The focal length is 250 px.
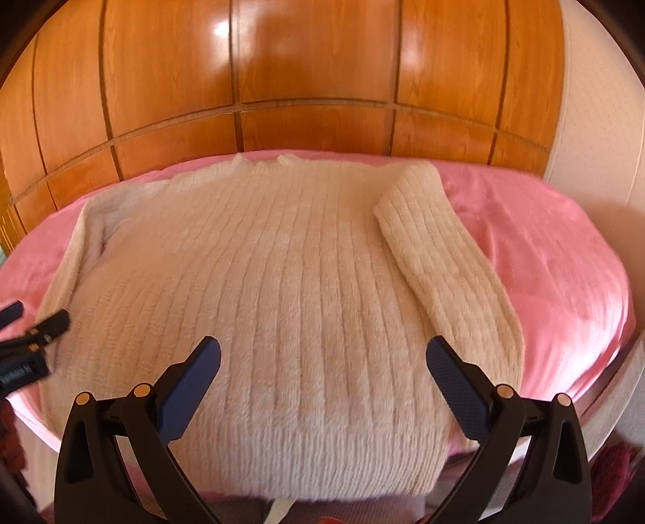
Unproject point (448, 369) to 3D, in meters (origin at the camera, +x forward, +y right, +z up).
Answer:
(0.085, 0.051, -0.041)

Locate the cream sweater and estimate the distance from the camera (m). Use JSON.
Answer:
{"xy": [281, 282], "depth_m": 0.233}

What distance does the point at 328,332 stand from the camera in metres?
0.20

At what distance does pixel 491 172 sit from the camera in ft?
1.71

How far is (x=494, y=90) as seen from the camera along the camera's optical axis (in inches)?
17.56

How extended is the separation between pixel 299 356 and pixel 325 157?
471mm

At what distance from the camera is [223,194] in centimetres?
35.6

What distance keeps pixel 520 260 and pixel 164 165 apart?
2.613 feet

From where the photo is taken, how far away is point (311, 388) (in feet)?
0.54

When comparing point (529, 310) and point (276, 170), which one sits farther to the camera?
point (276, 170)

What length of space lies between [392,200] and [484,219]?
189mm

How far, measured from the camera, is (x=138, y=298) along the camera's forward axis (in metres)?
0.21

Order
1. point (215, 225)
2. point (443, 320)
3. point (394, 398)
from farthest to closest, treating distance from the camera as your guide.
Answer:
point (215, 225)
point (443, 320)
point (394, 398)

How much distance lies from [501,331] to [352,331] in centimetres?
14.0

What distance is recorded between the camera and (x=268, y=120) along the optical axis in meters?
0.51

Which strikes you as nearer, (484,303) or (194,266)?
(484,303)

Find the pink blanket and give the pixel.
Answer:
[544,262]

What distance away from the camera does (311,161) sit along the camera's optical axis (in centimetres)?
43.3

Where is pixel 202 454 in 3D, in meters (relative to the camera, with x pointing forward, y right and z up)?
(0.122, -0.083, -0.132)
